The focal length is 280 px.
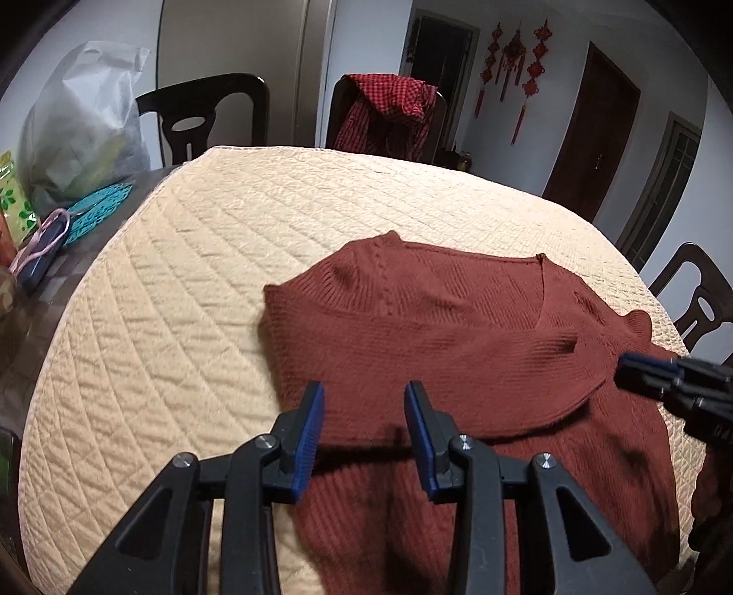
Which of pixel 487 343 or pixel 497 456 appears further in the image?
pixel 487 343

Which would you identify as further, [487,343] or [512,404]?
[487,343]

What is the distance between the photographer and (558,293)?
0.242 meters

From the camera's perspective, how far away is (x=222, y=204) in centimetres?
28.4

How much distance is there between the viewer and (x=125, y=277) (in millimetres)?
187

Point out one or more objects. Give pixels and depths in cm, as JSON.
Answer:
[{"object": "rust-red sweater", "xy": [458, 348], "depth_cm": 17.6}, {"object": "quilted cream table cover", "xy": [193, 284], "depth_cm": 19.4}, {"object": "chair", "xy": [341, 99], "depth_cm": 77.2}]

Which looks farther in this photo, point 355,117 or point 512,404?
point 355,117

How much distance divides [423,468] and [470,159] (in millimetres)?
3516

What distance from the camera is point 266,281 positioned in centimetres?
20.7

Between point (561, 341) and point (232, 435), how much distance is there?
237mm

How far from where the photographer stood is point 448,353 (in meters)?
0.172

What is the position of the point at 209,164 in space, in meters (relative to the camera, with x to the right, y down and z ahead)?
(-0.264, -0.255, 0.382)

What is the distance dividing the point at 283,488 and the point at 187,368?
12.1 cm

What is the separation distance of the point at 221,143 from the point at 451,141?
334.9cm

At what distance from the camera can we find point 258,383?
0.149 meters

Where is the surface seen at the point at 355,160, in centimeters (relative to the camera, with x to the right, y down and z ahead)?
(-1.2, -25.9, 42.9)

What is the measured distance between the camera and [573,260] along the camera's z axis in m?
0.322

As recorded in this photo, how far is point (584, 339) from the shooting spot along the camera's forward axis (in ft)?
0.663
